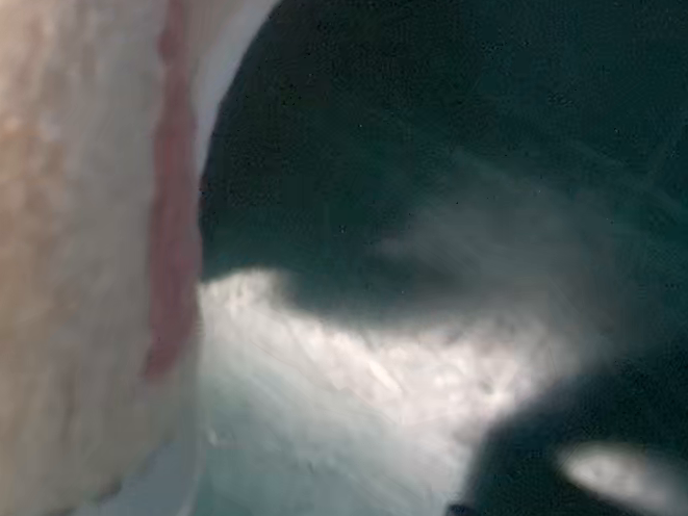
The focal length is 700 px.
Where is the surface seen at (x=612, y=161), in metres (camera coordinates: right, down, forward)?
(0.028, -0.011, 0.085)

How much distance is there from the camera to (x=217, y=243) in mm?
111

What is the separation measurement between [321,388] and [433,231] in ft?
0.10

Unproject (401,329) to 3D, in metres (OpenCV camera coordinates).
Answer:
(0.007, 0.009, 0.103)

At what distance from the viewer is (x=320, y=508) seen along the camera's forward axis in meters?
0.12

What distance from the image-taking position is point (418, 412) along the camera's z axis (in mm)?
107

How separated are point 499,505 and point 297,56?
63 millimetres

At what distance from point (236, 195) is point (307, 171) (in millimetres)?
13

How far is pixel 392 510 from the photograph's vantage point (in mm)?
115

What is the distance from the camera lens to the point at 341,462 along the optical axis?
11.6 cm

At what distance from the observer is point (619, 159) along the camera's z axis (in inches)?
3.32

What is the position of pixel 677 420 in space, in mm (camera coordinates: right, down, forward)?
(36, 16, 93)

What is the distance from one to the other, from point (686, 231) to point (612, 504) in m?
0.03

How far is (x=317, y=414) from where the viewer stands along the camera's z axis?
0.377ft

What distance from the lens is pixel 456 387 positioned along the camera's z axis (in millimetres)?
103

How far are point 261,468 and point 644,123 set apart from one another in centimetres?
7.8

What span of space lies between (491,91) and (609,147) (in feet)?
0.04

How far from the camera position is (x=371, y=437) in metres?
0.11
